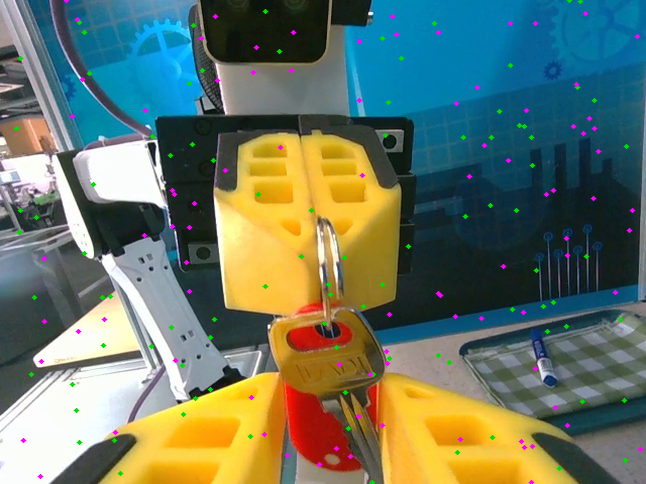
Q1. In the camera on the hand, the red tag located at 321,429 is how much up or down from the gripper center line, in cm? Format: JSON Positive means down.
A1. {"down_cm": 0.7}

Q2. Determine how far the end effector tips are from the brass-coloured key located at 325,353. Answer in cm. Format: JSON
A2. {"estimate_cm": 1.5}

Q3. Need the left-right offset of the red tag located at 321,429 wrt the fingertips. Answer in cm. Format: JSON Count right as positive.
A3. {"right_cm": -0.2}

